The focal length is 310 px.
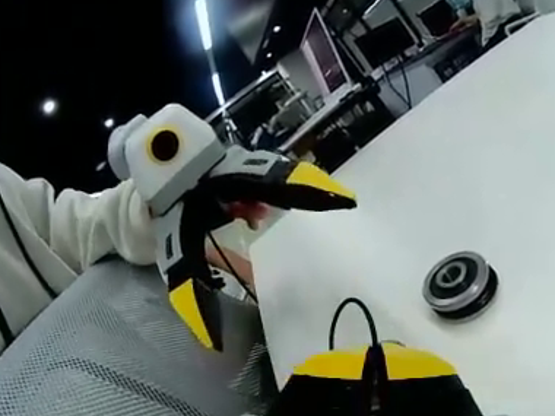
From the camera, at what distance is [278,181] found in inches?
8.15

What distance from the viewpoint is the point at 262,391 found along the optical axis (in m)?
0.254

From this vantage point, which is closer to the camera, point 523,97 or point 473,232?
point 473,232

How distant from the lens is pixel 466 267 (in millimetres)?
147

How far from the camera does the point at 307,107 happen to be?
14.088ft

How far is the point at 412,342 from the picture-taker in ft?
0.526

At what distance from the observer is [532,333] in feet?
0.331

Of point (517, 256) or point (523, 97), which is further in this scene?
point (523, 97)

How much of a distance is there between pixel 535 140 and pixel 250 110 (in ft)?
13.853

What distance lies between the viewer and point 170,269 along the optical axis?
0.670 feet

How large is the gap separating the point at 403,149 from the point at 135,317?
1.428 ft

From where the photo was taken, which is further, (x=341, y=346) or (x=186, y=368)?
(x=186, y=368)

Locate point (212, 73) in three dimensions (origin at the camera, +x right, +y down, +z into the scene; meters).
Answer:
(-1.115, -2.037, 4.472)

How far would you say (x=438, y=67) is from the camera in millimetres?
1791

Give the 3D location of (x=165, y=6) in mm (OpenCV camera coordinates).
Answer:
(-1366, -2073, 2681)

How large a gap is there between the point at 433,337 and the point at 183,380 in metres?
0.190

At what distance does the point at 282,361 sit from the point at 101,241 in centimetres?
25.5
